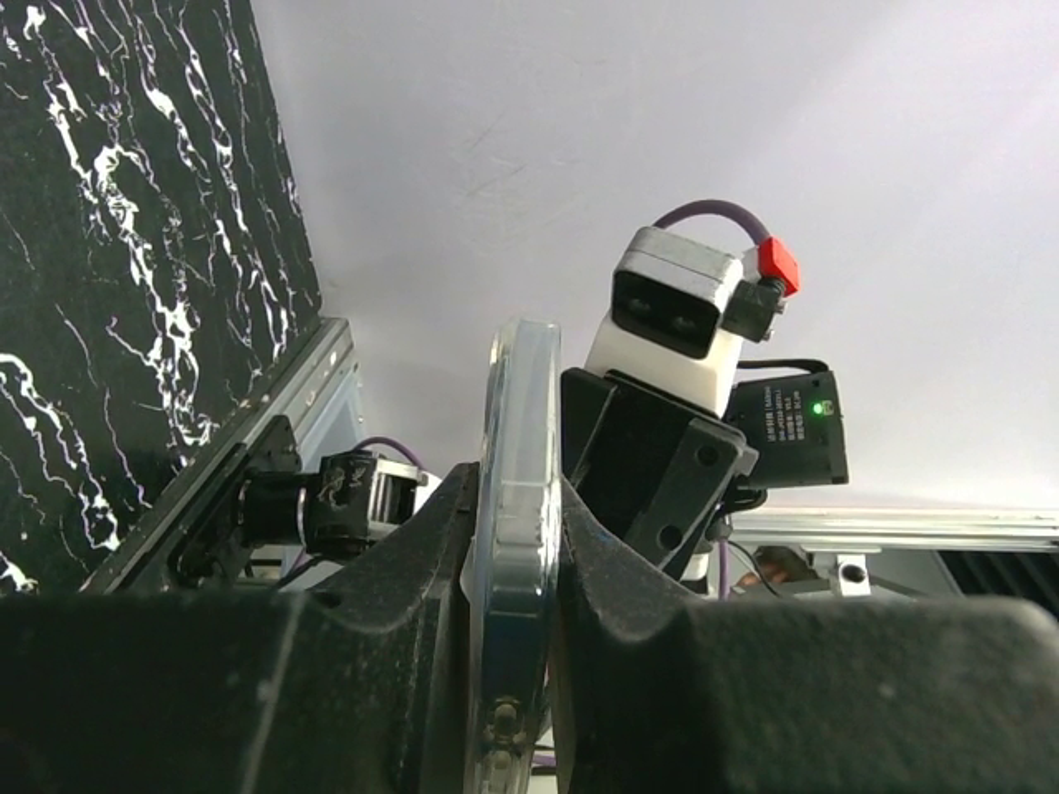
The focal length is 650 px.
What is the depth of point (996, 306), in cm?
65.5
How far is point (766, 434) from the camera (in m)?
0.307
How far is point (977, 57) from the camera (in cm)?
52.9
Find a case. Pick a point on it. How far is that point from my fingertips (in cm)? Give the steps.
Where the fingertips would meet: pixel (509, 481), depth ≈ 14.9 cm
Case: pixel (515, 447), depth ≈ 9.8 cm
Ahead = object depth - fingertip depth = 9.8 - 14.9 = -5.1 cm
Right of the fingertips ≈ 0.2 cm
Down from the fingertips ≈ -1.1 cm
Total distance = √(ahead² + right² + down²) = √((-5.1)² + 0.2² + (-1.1)²) = 5.2 cm
